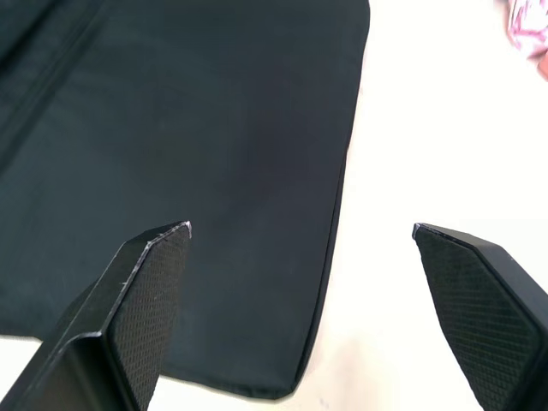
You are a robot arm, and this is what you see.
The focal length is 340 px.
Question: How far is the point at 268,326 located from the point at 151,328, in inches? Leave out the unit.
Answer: 5

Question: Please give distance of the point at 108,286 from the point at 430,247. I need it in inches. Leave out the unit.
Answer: 3

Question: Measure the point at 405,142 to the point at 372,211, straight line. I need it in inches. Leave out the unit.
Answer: 3

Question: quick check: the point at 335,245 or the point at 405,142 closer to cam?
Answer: point at 335,245

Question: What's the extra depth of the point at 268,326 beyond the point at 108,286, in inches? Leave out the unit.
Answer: 5

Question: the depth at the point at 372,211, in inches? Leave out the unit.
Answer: 9

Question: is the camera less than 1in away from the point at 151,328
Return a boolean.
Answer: false

